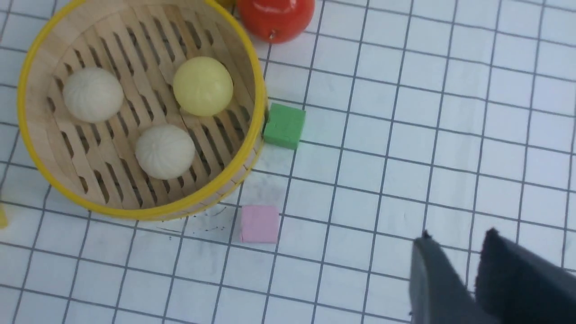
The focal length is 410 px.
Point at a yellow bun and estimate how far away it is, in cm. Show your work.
Position in the image: (203, 84)
Opposite edges: (188, 61), (217, 113)
Span in the image = √((217 - 188)² + (113 - 61)²) = 60 px
Actual span ≈ 5.5 cm
Distance = focal length · actual span / span in the image = 410 · 5.5 / 60 = 37.6 cm
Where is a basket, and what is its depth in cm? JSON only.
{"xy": [135, 37], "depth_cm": 42.6}
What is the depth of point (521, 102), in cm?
44.1
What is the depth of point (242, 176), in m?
0.409
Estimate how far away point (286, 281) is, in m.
0.412
